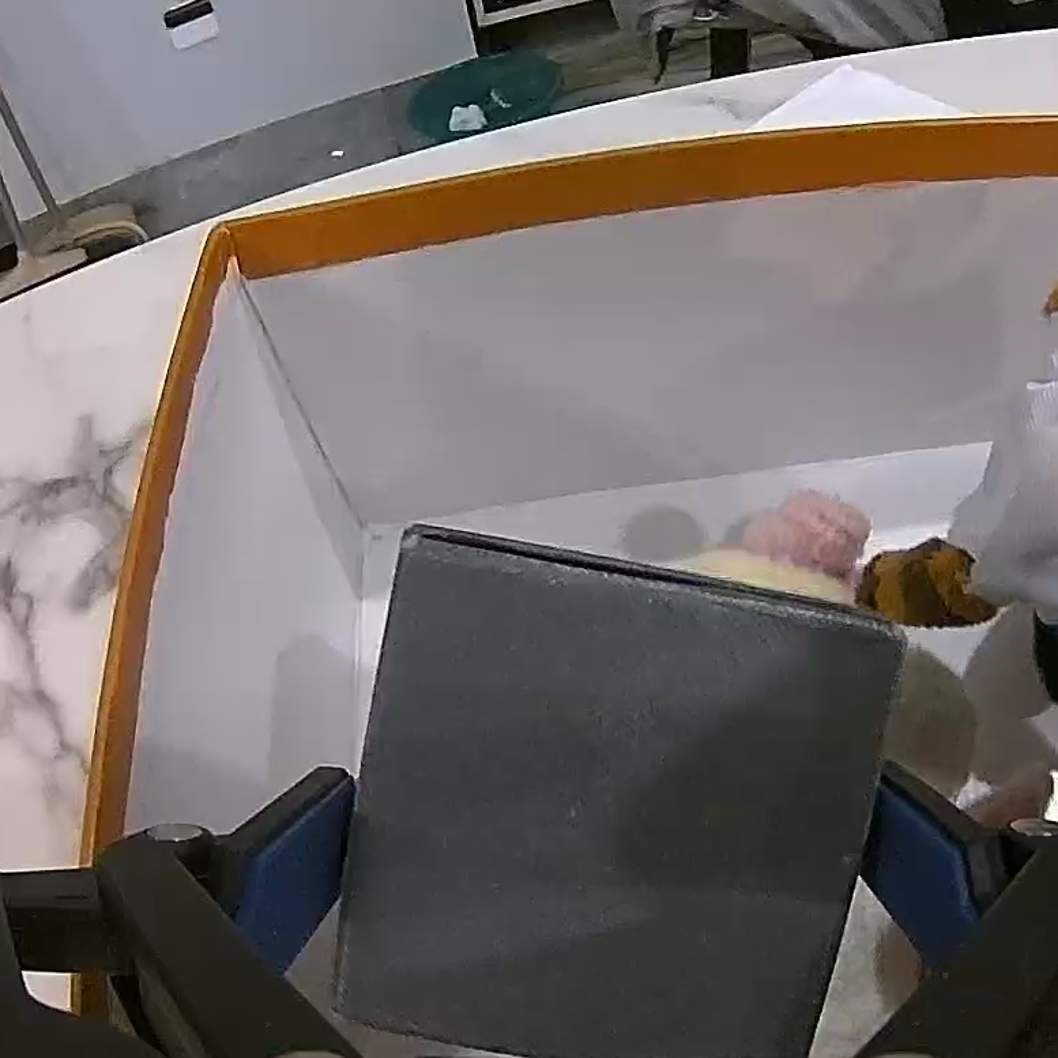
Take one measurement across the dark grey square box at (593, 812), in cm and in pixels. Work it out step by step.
True size ~ 6.6 cm
Opposite edges: (360, 768), (859, 863)
Size in the image = sqrt((859 - 360)**2 + (863 - 768)**2) = 508 px
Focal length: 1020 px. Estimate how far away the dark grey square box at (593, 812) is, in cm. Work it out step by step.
Distance from the camera = focal length * true size / size in the image = 1020 * 6.6 / 508 = 13.3 cm
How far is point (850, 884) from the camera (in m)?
0.125
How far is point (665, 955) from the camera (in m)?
0.123
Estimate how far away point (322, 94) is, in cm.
166.1
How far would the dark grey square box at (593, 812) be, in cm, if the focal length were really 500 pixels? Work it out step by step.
Distance from the camera = focal length * true size / size in the image = 500 * 6.6 / 508 = 6.5 cm
